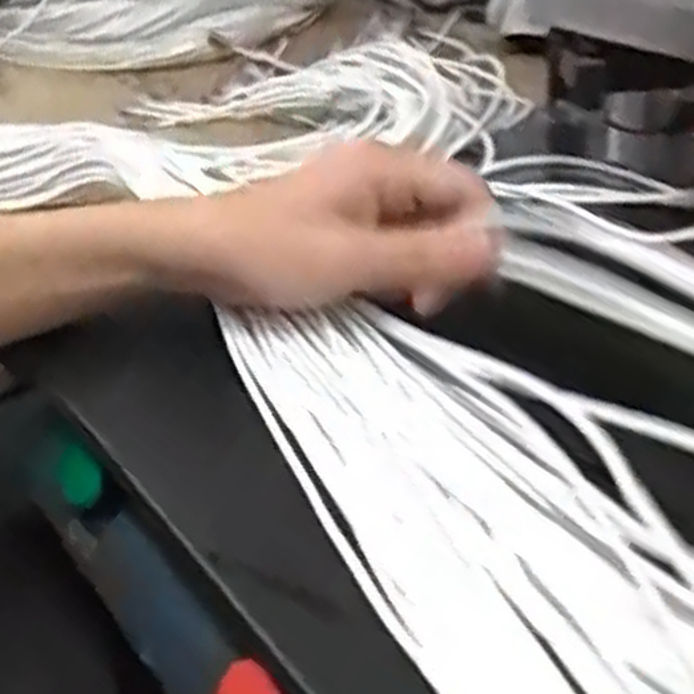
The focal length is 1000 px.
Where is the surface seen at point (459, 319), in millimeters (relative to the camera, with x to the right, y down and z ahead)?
(44, -11, 392)

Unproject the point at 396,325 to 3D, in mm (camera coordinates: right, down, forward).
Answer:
(21, -9, 413)

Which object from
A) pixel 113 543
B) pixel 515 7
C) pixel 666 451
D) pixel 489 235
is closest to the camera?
pixel 666 451

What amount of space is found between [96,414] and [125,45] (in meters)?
0.592

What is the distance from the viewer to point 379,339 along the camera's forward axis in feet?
1.342

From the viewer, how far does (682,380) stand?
307mm

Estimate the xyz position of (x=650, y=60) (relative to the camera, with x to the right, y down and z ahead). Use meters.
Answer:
(0.133, -0.125, 0.433)

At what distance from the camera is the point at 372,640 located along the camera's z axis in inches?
11.92

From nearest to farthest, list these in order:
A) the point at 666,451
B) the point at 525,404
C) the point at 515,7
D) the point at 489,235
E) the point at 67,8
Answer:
the point at 666,451 → the point at 525,404 → the point at 489,235 → the point at 515,7 → the point at 67,8

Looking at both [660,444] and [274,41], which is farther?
[274,41]

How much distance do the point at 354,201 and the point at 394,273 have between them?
0.034 m

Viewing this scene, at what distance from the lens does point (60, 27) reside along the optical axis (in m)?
0.937

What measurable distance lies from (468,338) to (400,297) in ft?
0.125

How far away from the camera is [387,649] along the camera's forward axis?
299 mm

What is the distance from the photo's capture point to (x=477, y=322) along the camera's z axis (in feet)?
1.263

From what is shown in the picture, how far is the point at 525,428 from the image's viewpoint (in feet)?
1.124

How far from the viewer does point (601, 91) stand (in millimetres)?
471

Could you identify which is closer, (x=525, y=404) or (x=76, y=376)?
(x=525, y=404)

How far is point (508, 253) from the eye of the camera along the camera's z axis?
1.277 ft

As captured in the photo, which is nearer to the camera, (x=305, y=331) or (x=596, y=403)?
(x=596, y=403)

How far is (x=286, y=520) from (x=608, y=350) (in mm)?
124

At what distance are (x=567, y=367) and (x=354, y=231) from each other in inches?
4.02

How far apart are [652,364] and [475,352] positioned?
0.077 m
